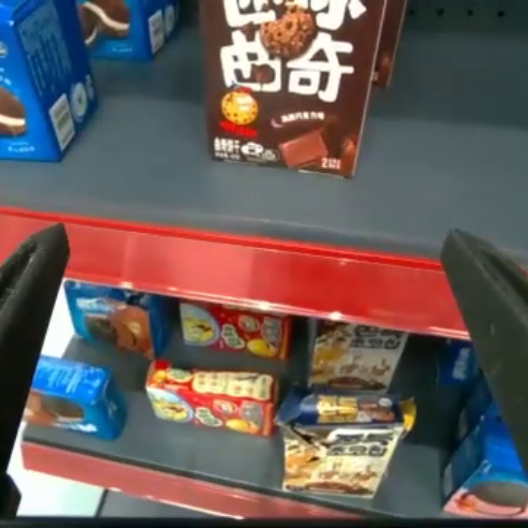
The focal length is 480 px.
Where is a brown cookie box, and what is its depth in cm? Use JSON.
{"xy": [291, 53], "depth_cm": 24.5}
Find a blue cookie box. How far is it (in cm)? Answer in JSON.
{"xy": [3, 41], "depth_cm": 24.9}
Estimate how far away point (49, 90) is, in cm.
28.0
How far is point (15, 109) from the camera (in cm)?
27.7
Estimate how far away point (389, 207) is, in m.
0.261
